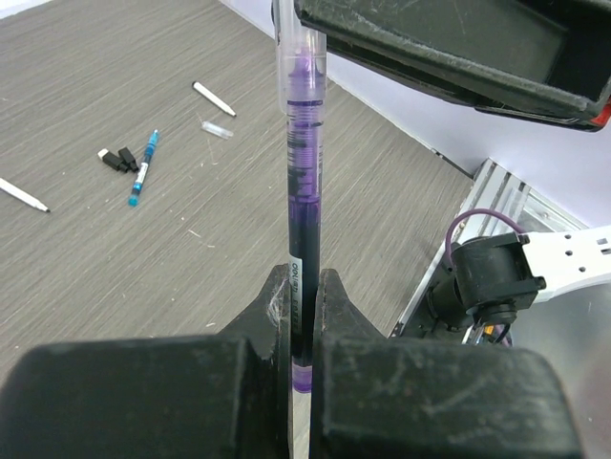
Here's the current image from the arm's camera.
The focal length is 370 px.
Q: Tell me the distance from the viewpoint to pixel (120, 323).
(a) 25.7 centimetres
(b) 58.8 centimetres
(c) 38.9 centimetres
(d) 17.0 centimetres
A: c
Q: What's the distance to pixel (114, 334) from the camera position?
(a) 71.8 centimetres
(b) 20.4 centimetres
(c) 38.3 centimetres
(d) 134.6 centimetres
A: c
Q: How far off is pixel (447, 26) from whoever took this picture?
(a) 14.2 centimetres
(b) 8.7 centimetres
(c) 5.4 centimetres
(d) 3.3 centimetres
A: b
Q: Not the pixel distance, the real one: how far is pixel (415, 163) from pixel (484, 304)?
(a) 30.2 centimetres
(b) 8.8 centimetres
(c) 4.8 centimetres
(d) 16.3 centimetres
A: a
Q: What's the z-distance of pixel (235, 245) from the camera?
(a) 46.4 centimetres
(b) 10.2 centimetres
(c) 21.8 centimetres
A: a
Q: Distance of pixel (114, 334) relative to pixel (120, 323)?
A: 1.2 centimetres
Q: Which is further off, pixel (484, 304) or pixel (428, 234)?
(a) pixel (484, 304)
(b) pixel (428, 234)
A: b
